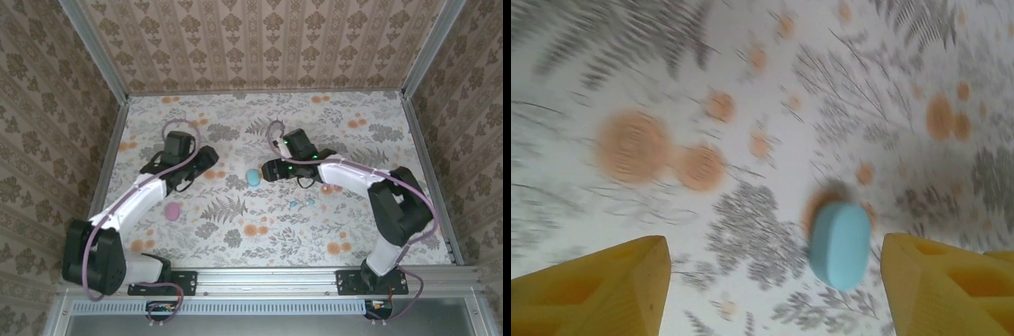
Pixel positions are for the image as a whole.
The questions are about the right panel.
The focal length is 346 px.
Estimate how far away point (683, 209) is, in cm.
20.3
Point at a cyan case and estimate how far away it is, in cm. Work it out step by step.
Location: (840, 243)
Opposite edges: (837, 290), (840, 201)
Apparent size = sqrt((840 - 837)^2 + (290 - 201)^2) = 89 px
Real size ≈ 5.9 cm
Depth = focal length * real size / apparent size = 346 * 5.9 / 89 = 22.9 cm
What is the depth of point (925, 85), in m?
0.335
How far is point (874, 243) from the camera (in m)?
0.288
